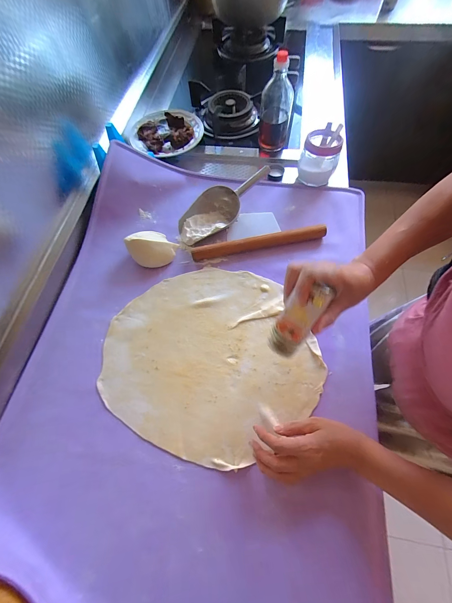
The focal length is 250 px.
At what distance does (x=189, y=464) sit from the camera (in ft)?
1.24

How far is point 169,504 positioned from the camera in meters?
0.36

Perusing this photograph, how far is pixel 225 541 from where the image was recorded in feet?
1.12

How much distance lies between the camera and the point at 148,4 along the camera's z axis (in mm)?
753

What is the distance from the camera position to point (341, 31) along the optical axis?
2.953ft

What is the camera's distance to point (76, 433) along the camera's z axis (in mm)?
400

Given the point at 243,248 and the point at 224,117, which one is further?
the point at 224,117

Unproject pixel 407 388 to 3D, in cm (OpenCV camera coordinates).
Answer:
(27.7, 13.3, 38.3)

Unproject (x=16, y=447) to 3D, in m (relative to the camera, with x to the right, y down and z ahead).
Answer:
(-0.325, 0.227, 0.390)

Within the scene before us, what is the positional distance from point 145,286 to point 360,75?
4.491 feet

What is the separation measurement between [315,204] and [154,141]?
1.414ft

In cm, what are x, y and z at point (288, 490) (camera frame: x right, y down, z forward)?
(8.8, 26.7, 35.4)

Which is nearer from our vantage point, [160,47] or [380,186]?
[160,47]

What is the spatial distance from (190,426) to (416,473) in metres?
0.30

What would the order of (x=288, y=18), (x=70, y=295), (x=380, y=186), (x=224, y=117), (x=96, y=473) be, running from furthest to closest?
(x=380, y=186) → (x=288, y=18) → (x=224, y=117) → (x=70, y=295) → (x=96, y=473)

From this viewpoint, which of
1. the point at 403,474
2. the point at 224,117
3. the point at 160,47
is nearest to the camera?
the point at 403,474

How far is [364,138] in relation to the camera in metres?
1.46

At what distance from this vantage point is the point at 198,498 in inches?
14.15

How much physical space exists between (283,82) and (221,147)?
0.19 m

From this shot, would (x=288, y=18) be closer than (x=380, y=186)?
Yes

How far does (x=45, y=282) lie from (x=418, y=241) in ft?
2.01

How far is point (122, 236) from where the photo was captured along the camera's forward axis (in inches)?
22.05

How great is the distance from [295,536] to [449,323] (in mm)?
334
